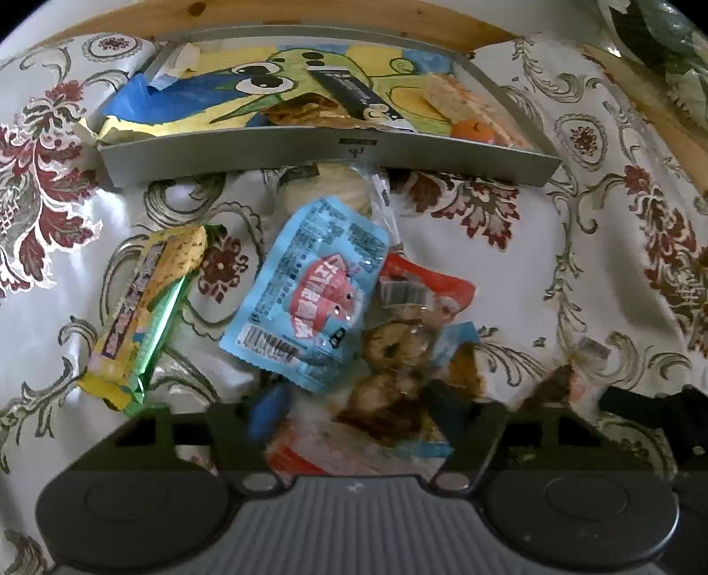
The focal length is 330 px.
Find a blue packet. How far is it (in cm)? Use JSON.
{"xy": [296, 326], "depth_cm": 15.0}
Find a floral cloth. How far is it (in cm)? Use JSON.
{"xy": [601, 254], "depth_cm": 22.9}
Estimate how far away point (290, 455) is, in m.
0.137
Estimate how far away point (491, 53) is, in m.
0.305
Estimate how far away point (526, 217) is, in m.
0.223
